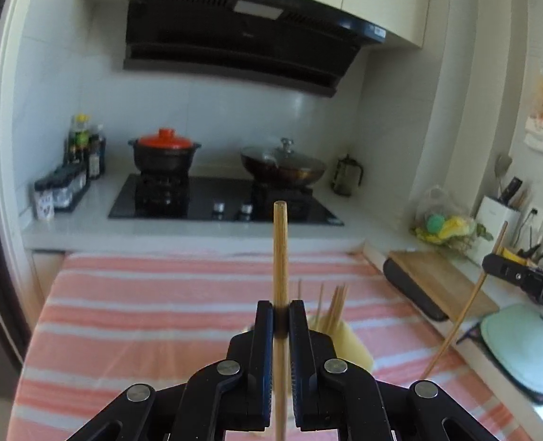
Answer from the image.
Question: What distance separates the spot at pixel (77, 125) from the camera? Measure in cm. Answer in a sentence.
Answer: The spot at pixel (77, 125) sits 90.2 cm from the camera.

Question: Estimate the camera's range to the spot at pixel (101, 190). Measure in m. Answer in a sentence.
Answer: Along the camera's viewing axis, the spot at pixel (101, 190) is 0.893 m out.

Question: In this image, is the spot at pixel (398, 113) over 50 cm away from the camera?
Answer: yes

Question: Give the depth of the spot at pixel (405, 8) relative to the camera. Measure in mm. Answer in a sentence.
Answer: In this image, the depth of the spot at pixel (405, 8) is roughly 807 mm.

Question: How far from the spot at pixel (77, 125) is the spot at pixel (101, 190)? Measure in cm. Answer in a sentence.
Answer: The actual distance between the spot at pixel (101, 190) and the spot at pixel (77, 125) is close to 30.4 cm.

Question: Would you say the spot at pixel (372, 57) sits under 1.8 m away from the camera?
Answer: yes

